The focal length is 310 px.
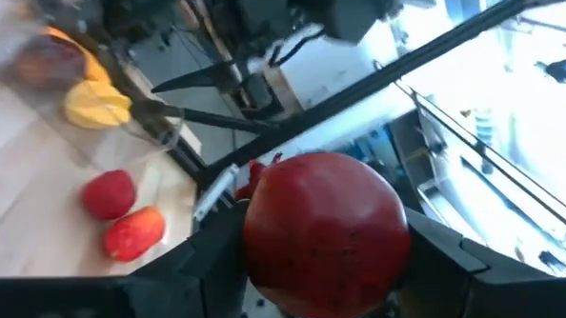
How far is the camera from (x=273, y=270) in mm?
87

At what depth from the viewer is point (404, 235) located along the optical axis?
0.080 m

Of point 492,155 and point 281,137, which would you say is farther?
point 492,155

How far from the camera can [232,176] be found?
0.735 m

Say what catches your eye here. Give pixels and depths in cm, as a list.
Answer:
- round dark-red fruit (326, 228): 8.2 cm

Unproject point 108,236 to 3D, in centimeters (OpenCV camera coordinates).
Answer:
(-22.4, 10.0, 39.7)

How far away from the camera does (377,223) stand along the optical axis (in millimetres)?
82

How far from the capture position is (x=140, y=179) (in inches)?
21.97

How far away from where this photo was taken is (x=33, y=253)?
32.6 cm

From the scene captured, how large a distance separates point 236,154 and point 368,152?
4740mm

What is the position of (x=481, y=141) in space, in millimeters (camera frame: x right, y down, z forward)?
(1974, -175, 3000)

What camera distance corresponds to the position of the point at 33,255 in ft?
1.067

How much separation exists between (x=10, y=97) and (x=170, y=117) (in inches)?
10.75

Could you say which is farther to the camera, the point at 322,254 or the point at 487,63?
the point at 487,63

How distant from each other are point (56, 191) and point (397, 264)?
1.439ft

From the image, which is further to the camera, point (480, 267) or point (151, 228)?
point (151, 228)

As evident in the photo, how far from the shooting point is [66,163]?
425 millimetres

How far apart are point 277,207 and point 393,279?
0.037m
